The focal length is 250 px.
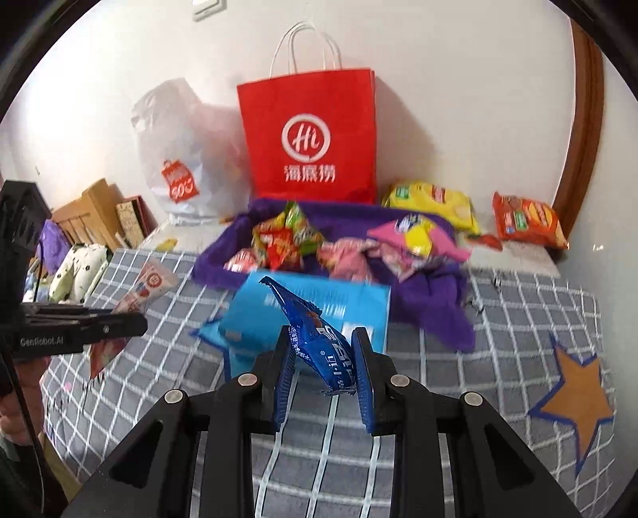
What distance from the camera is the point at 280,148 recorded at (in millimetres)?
390

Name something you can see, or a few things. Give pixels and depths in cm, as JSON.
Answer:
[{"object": "blue wrapper", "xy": [319, 339], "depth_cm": 10.2}]

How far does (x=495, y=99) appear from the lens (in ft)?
0.972

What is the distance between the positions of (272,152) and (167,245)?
28.7cm

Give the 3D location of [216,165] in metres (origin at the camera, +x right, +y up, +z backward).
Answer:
(-0.206, 0.203, -0.408)

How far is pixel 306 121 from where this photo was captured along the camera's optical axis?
34.6cm

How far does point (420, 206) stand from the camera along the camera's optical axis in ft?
1.325

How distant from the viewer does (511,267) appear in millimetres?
316

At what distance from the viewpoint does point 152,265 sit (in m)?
0.172

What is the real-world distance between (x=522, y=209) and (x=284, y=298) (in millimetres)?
522

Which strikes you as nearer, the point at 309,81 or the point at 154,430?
the point at 154,430

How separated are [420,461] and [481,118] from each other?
53.3cm

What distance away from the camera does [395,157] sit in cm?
45.0

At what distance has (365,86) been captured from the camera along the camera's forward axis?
283mm

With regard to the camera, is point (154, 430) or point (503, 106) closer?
point (154, 430)

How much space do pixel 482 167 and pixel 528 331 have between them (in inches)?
13.79

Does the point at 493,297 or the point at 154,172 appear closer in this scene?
the point at 493,297

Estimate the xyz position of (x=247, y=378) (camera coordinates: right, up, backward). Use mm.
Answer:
(-27, -37, -78)
